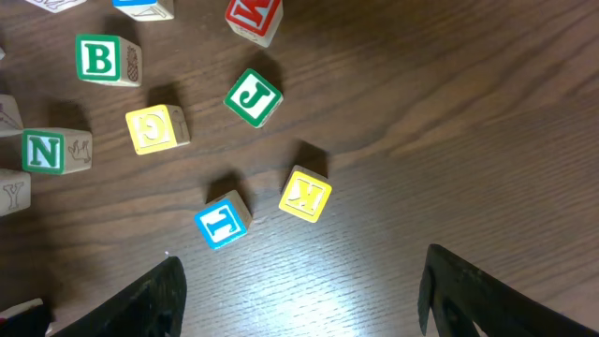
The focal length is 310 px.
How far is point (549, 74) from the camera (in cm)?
23.6
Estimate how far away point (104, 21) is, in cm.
23.0
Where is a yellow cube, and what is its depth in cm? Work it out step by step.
Position in the image: (159, 131)
Opposite edges: (153, 107), (163, 149)
Span in the image = sqrt((163 - 153)^2 + (149 - 107)^2) = 43 px
Real span ≈ 2.9 cm
Distance from the camera = focal length * real span / span in the image = 310 * 2.9 / 43 = 20.9 cm
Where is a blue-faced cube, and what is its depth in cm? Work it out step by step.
Position in the image: (223, 221)
Opposite edges: (202, 233), (246, 207)
Span in the image = sqrt((246 - 202)^2 + (233 - 207)^2) = 51 px
Real span ≈ 3.7 cm
Distance from the camera = focal length * real span / span in the image = 310 * 3.7 / 51 = 22.5 cm
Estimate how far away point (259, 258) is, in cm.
25.7
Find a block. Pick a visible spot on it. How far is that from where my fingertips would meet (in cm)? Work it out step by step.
Where the fingertips would meet: at (295, 278), depth ≈ 9.5 cm
Block: at (109, 56), depth ≈ 20.4 cm
Forward = object depth - fingertip depth = 20.4 - 9.5 = 10.9 cm
Right of the fingertips ≈ -12.7 cm
Down from the fingertips ≈ -11.0 cm
Distance = sqrt(forward^2 + right^2 + down^2) = sqrt(10.9^2 + (-12.7)^2 + (-11.0)^2) = 20.0 cm
